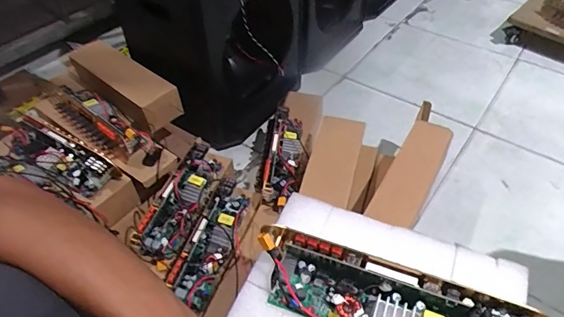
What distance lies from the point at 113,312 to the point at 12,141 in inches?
27.68

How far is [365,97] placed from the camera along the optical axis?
1.168 m

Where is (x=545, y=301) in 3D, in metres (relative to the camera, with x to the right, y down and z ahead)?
(0.492, 0.268, 0.793)

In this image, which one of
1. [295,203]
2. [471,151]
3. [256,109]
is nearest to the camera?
[295,203]

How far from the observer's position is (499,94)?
3.884 feet

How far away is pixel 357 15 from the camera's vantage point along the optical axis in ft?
4.533

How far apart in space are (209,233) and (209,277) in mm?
78

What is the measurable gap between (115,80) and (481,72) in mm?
1012

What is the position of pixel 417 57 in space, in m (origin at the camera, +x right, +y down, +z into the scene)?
(0.421, -0.312, 1.313)

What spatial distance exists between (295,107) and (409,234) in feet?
1.868

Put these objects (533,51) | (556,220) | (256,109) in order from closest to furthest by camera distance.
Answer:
(556,220) → (256,109) → (533,51)

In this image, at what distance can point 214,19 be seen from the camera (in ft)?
3.268

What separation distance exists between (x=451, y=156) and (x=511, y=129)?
0.215 metres

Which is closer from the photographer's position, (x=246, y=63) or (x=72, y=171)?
(x=72, y=171)

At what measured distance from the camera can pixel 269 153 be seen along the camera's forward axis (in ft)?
2.806

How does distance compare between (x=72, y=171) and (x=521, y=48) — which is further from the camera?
(x=521, y=48)

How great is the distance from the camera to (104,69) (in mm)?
966

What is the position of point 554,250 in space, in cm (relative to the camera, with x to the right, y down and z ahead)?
(53.5, 18.1, 83.4)

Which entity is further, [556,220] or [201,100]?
[201,100]

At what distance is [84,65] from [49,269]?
842 millimetres

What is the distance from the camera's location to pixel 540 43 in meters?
1.338

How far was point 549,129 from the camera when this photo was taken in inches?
43.74

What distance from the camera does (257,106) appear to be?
1136 millimetres
